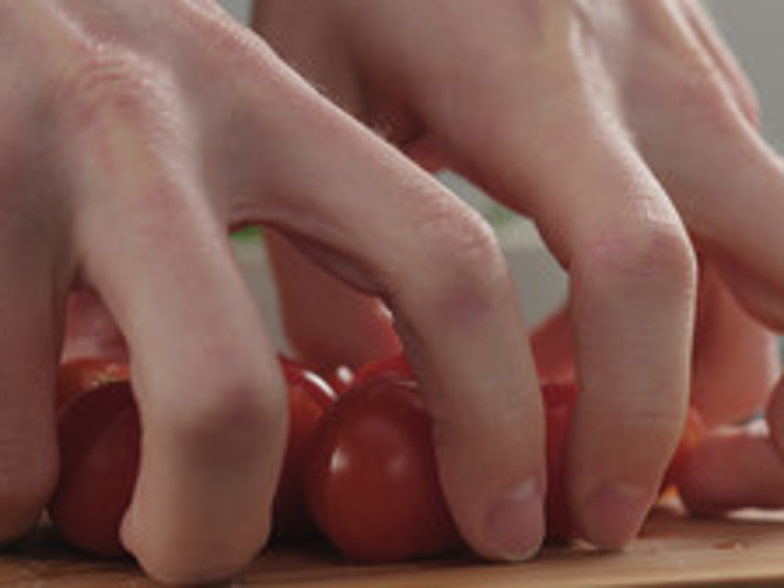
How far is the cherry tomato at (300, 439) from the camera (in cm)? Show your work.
Edge pixels: (306, 365), (298, 538)
Actual span ≈ 2.9 cm
Span in pixels = sqrt((306 - 298)^2 + (538 - 365)^2) = 173 px
Focal length ≈ 3220 px
Depth = focal length * actual span / span in pixels = 3220 * 2.9 / 173 = 54.0 cm
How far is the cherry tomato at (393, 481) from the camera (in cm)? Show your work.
Edge pixels: (383, 376), (383, 563)
Actual span ≈ 3.0 cm
Span in pixels = 563 - 376 = 187 px
Depth = focal length * actual span / span in pixels = 3220 * 3.0 / 187 = 51.7 cm
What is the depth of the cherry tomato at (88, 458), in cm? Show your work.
Edge pixels: (109, 382), (89, 554)
Actual span ≈ 2.7 cm
Span in pixels = sqrt((109 - 89)^2 + (554 - 382)^2) = 173 px
Depth = focal length * actual span / span in pixels = 3220 * 2.7 / 173 = 50.3 cm
